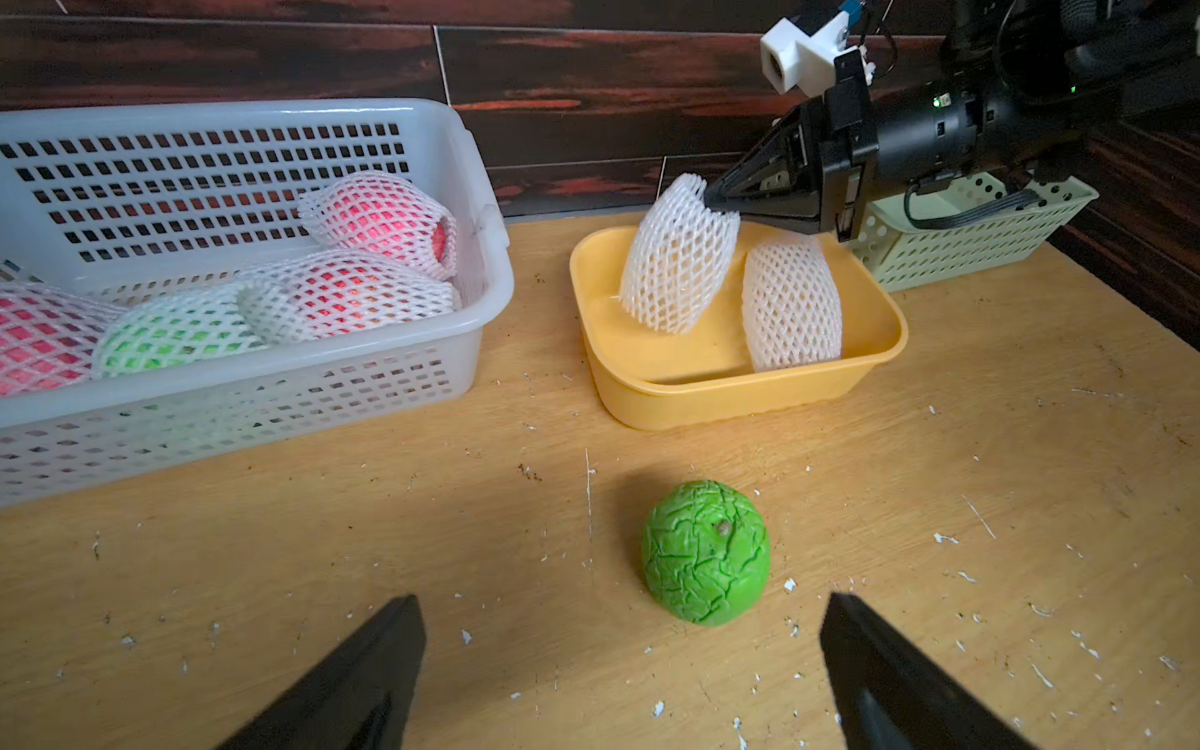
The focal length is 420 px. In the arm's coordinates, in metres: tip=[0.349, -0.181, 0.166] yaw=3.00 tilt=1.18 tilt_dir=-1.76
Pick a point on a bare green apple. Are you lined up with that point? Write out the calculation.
Bare green apple: pixel (705, 552)
Where the gripper would land if lowered straight down: (577, 699)
Offset right in the picture ≈ 0.055 m
Offset up in the picture ≈ 0.050 m
Picture right, in the arm's axes = (cos(yaw), sin(yaw)) = (cos(3.00), sin(3.00)) = (-0.990, 0.141)
Picture up, in the arm's axes = (-sin(yaw), cos(yaw)) = (-0.141, -0.990)
Move = offset right × picture right + offset up × picture up = 0.055 × (-0.990, 0.141) + 0.050 × (-0.141, -0.990) = (-0.061, -0.042) m
Target = tip + move = (0.349, -0.181) + (-0.061, -0.042) = (0.288, -0.223) m
Distance to move = √((-0.061)² + (-0.042)²) = 0.074 m
Lined up (within 0.02 m)? 0.074 ≥ 0.02, so no
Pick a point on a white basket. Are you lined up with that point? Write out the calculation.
White basket: pixel (260, 395)
Where the gripper would land if lowered straight down: (577, 699)
Offset right in the picture ≈ -0.178 m
Offset up in the picture ≈ 0.115 m
Picture right, in the arm's axes = (cos(yaw), sin(yaw)) = (cos(3.00), sin(3.00)) = (-0.990, 0.141)
Picture up, in the arm's axes = (-sin(yaw), cos(yaw)) = (-0.141, -0.990)
Move = offset right × picture right + offset up × picture up = -0.178 × (-0.990, 0.141) + 0.115 × (-0.141, -0.990) = (0.160, -0.139) m
Target = tip + move = (0.349, -0.181) + (0.160, -0.139) = (0.509, -0.320) m
Distance to move = √(0.160² + (-0.139)²) = 0.212 m
Lined up (within 0.02 m)? 0.212 ≥ 0.02, so no
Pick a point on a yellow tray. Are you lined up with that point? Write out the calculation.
Yellow tray: pixel (655, 395)
Where the gripper would land if lowered straight down: (577, 699)
Offset right in the picture ≈ 0.037 m
Offset up in the picture ≈ 0.140 m
Picture right, in the arm's axes = (cos(yaw), sin(yaw)) = (cos(3.00), sin(3.00)) = (-0.990, 0.141)
Picture up, in the arm's axes = (-sin(yaw), cos(yaw)) = (-0.141, -0.990)
Move = offset right × picture right + offset up × picture up = 0.037 × (-0.990, 0.141) + 0.140 × (-0.141, -0.990) = (-0.056, -0.133) m
Target = tip + move = (0.349, -0.181) + (-0.056, -0.133) = (0.293, -0.314) m
Distance to move = √((-0.056)² + (-0.133)²) = 0.144 m
Lined up (within 0.02 m)? 0.144 ≥ 0.02, so no
